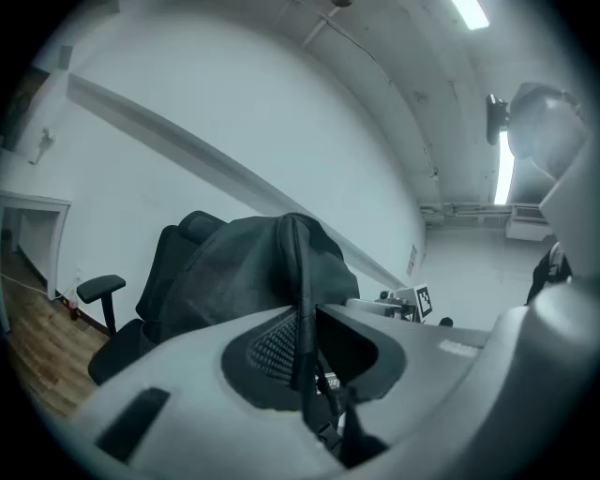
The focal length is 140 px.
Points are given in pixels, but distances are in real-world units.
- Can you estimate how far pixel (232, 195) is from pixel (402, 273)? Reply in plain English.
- The distance separating pixel (402, 273) and pixel (232, 195) is roughly 268.5 cm.
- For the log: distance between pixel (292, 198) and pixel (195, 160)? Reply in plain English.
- Pixel (292, 198) and pixel (195, 160) sit about 68.4 cm from each other.
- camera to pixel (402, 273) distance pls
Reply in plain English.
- The distance from the camera to pixel (402, 273) comes out to 211.7 cm.
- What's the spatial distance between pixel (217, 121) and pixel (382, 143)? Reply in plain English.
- The estimated distance from pixel (382, 143) to pixel (217, 121) is 188.1 cm.
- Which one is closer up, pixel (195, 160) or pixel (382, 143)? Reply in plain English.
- Of pixel (195, 160) and pixel (382, 143), nearest the camera position is pixel (195, 160).
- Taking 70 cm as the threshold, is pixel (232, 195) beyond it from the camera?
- Yes.
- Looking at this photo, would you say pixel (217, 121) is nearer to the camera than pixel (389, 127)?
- Yes.
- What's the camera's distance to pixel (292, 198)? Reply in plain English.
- Looking through the camera, pixel (292, 198) is about 91.2 cm away.
